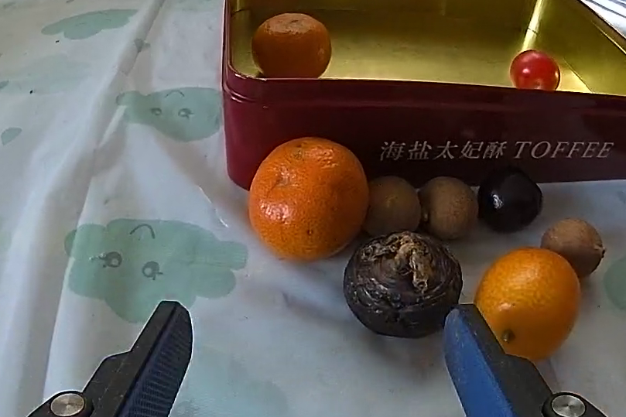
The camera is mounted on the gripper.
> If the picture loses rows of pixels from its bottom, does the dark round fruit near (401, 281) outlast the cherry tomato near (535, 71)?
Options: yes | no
no
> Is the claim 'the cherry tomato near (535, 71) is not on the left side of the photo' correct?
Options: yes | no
yes
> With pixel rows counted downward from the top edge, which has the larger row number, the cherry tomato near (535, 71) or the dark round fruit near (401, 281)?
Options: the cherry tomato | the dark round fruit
the dark round fruit
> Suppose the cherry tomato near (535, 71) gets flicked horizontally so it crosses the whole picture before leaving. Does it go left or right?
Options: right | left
left
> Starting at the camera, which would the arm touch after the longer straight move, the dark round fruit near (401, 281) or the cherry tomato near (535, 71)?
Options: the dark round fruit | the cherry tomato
the cherry tomato
